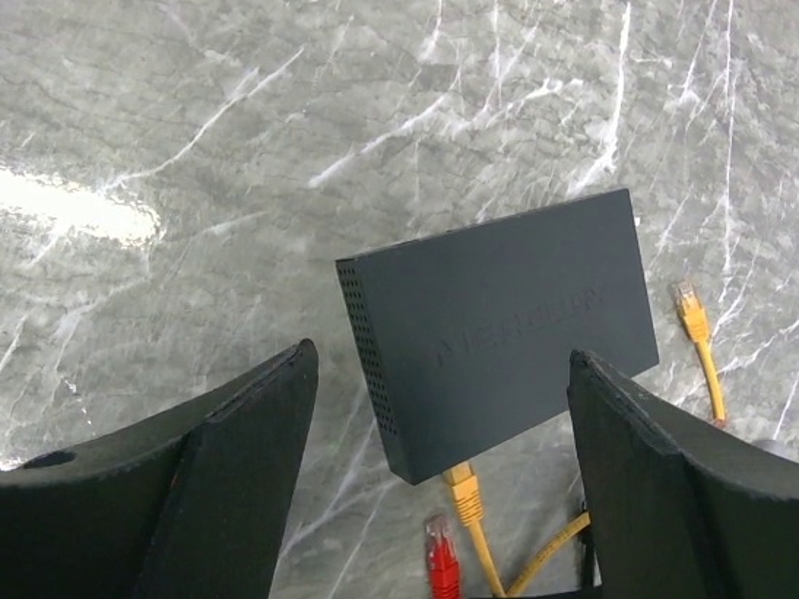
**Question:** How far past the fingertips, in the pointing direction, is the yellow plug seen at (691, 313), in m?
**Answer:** Roughly 0.136 m

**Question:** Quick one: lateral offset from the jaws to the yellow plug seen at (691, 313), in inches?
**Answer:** Right 5.7 in

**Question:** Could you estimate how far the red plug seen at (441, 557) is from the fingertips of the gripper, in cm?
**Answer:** Roughly 15.7 cm

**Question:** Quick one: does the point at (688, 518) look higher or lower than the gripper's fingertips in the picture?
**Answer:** Lower

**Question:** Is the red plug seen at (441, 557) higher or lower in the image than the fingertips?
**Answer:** Lower

